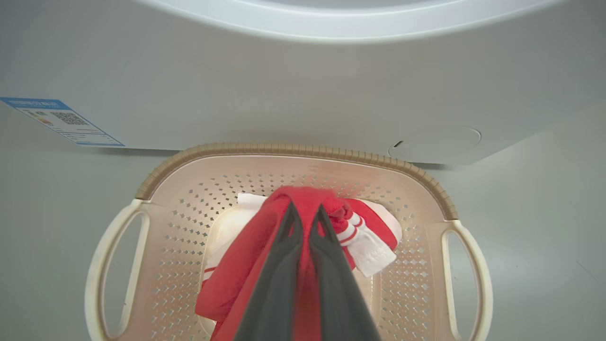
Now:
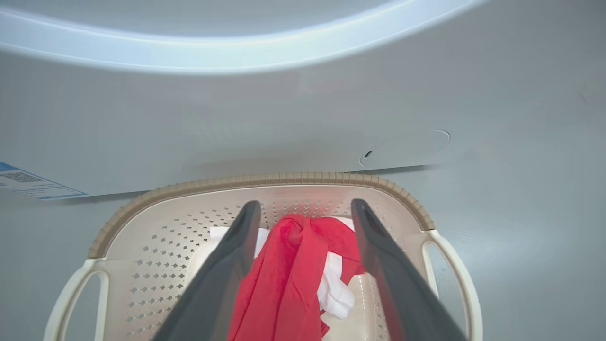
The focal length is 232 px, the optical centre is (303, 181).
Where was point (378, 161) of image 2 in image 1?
[404, 153]
